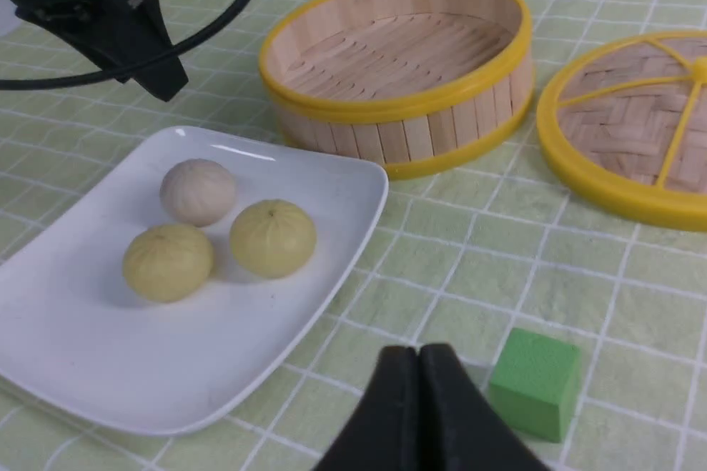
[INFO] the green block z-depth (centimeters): 30.8
